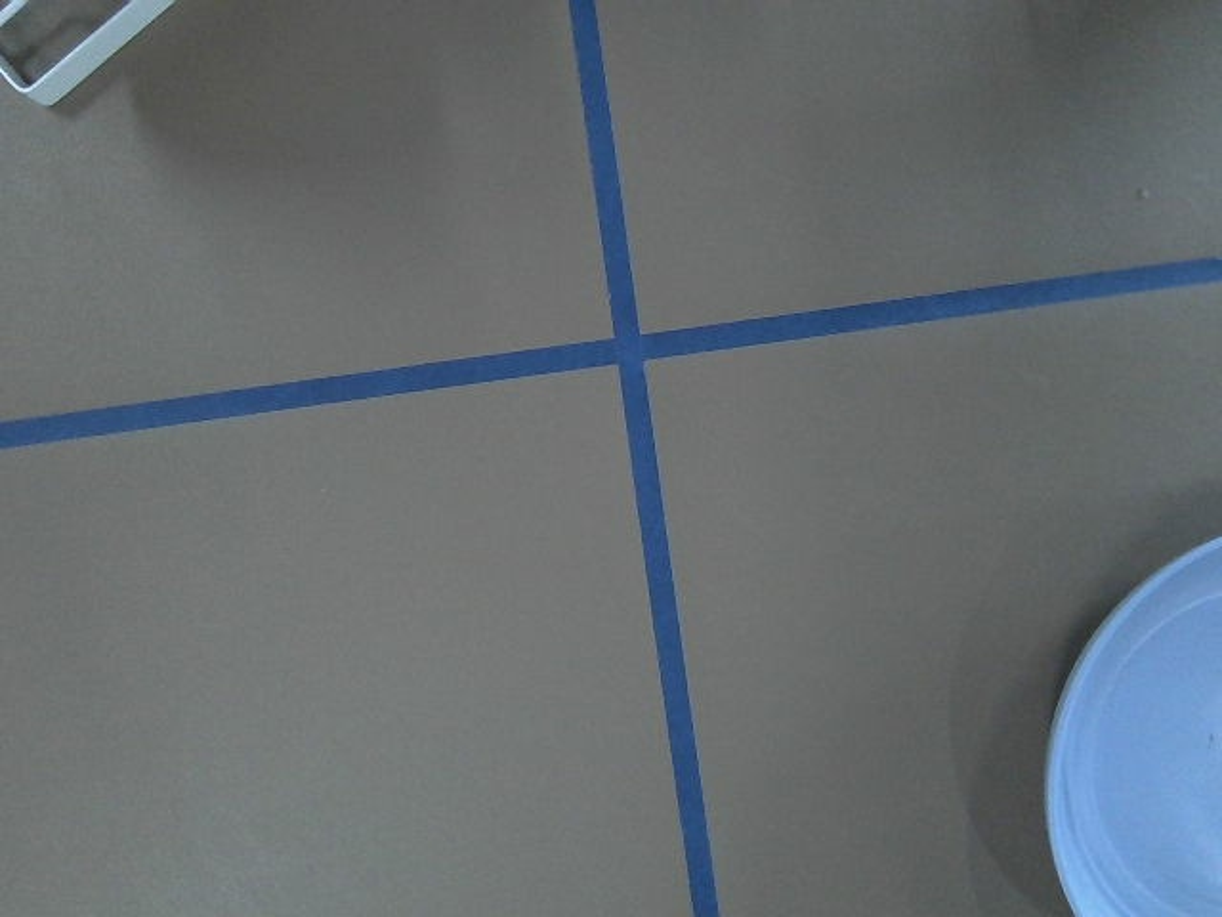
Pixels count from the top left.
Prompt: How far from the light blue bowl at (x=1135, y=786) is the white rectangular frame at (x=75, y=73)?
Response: The distance is about 48.6 cm.

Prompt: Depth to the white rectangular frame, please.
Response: It's roughly 32.5 cm from the lens.

